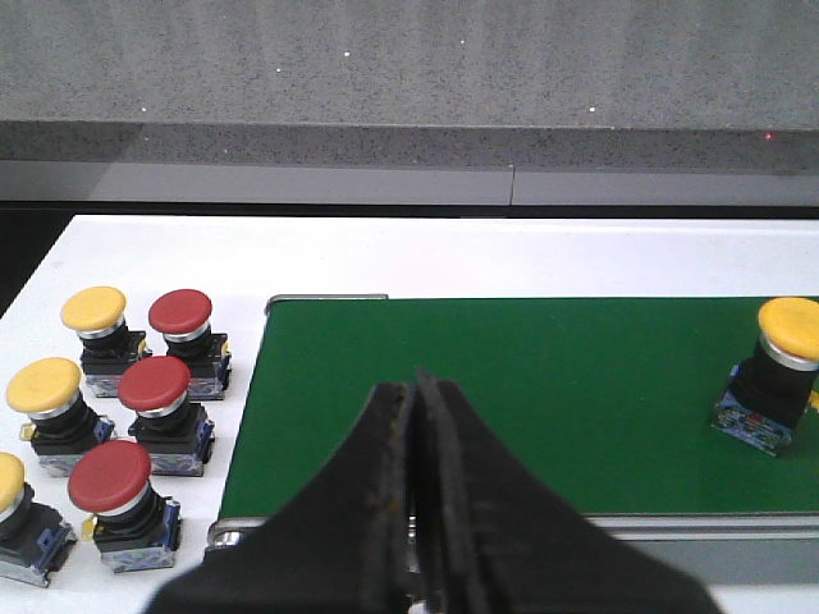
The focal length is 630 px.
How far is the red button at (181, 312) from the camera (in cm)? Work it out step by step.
Physical span ~ 3.7 cm
Endpoints: (149, 312), (210, 312)
Apparent span = 210 - 149 = 61 px
Depth = focal length * physical span / apparent span = 630 * 3.7 / 61 = 38.2 cm
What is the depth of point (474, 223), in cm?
58.8
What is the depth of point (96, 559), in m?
0.352
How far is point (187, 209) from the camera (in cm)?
60.3
